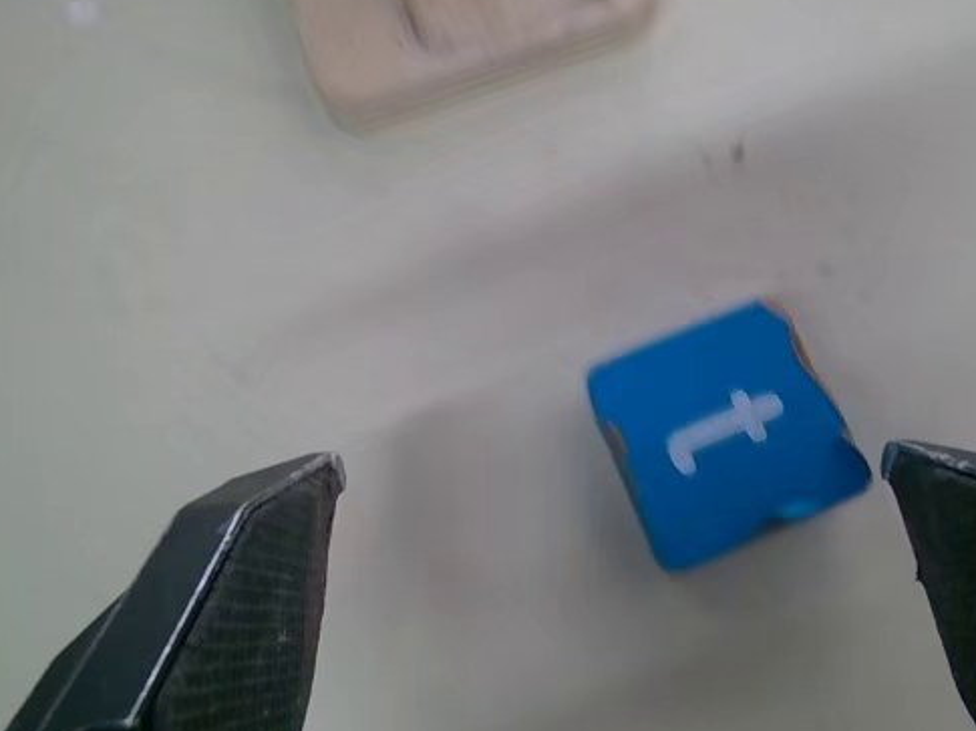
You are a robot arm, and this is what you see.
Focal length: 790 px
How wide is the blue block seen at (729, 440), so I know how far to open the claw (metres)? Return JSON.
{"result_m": 0.029}
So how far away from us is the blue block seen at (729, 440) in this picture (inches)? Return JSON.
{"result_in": 4.0}
